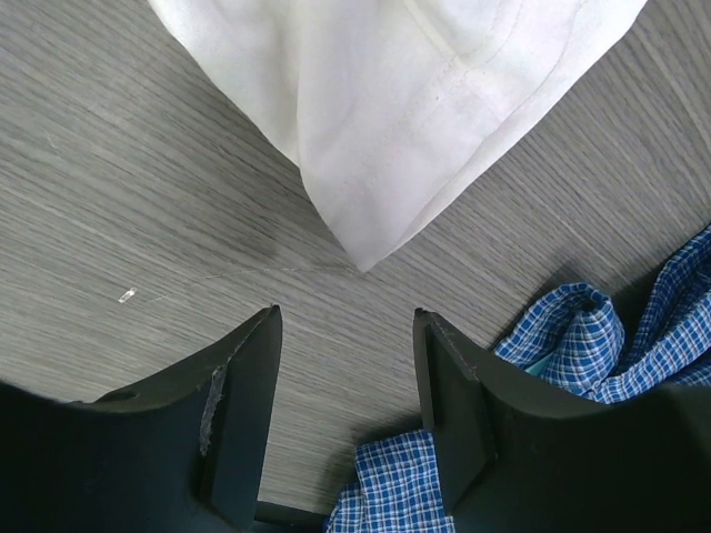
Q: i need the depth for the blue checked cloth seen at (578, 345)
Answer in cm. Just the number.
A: 18.8
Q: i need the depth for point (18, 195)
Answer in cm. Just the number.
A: 13.7
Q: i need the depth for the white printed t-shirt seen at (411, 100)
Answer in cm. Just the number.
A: 13.6
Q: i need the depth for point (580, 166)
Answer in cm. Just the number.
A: 18.0
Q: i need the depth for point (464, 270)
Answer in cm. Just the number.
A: 19.5
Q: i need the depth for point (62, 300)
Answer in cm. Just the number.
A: 15.9
